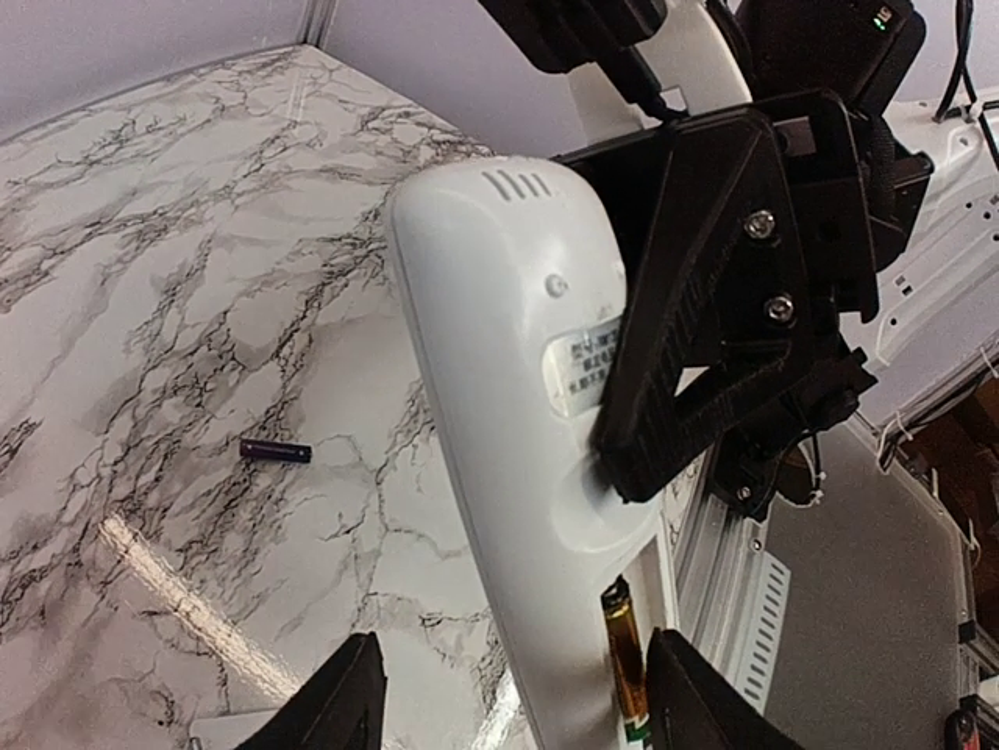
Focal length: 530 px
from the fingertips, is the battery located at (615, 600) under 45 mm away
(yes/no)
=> Yes.
